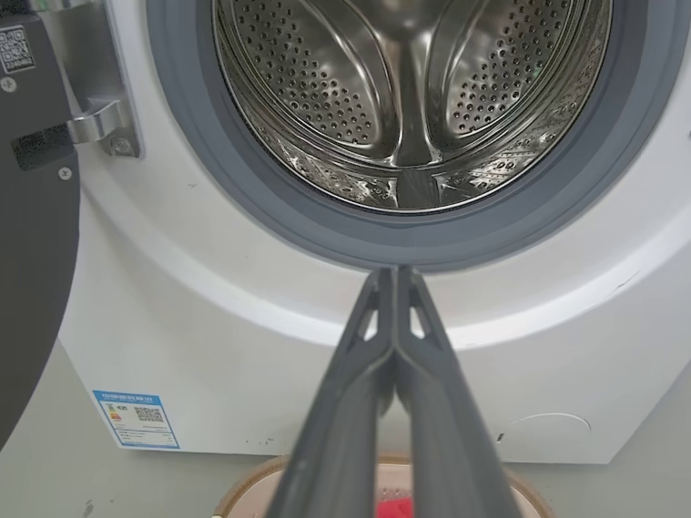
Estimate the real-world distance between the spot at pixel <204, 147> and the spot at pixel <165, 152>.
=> Close to 3.1 cm.
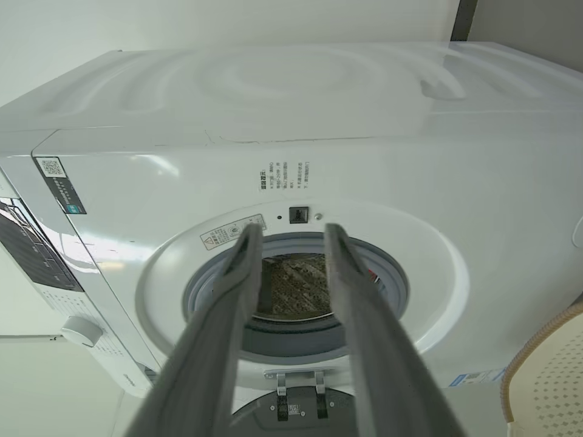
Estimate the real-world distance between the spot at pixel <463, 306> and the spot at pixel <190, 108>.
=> Close to 47.0 cm.
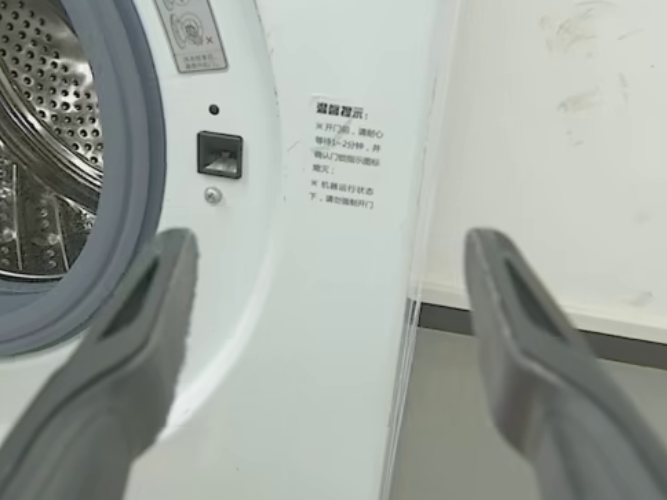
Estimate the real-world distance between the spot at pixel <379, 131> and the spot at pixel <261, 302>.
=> Close to 11.1 cm.
